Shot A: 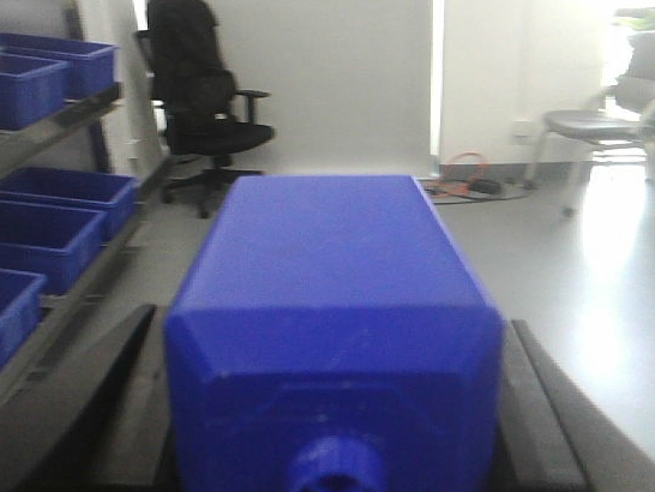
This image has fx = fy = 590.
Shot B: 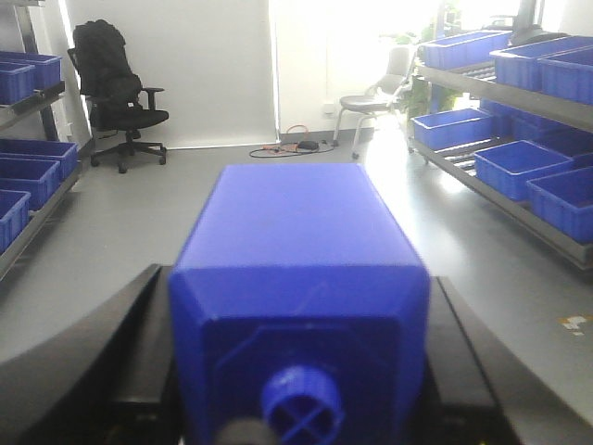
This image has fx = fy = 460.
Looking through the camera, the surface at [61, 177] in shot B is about 9 feet away.
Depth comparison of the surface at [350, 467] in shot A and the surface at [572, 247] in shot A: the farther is the surface at [572, 247] in shot A.
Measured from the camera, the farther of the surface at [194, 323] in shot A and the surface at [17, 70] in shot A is the surface at [17, 70] in shot A.
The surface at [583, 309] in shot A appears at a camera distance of 7 feet.
